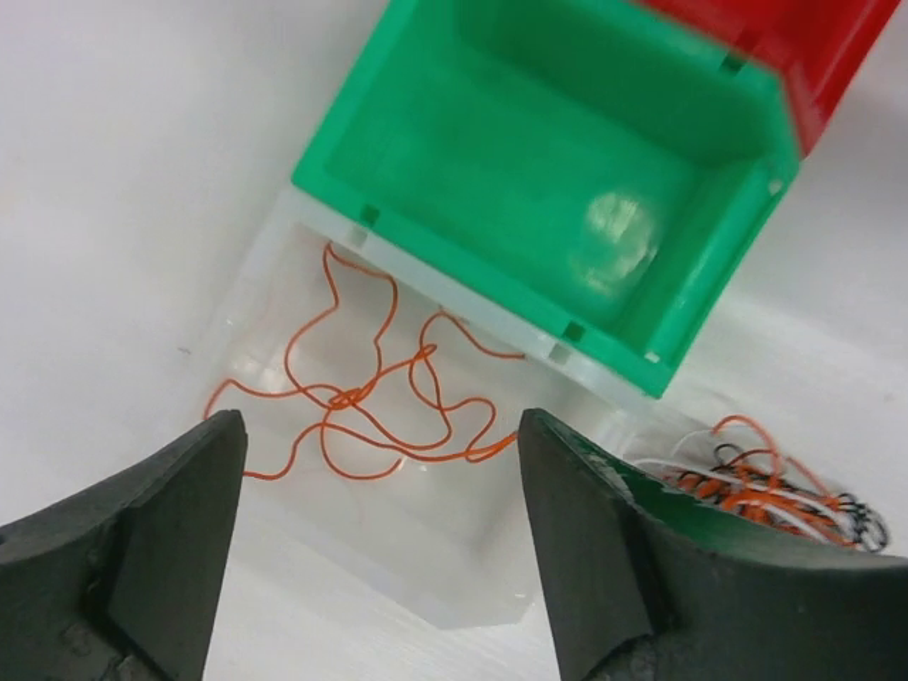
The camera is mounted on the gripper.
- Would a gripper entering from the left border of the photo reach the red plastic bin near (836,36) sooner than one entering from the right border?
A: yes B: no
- B: no
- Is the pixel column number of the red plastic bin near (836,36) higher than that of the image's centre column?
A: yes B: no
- A: yes
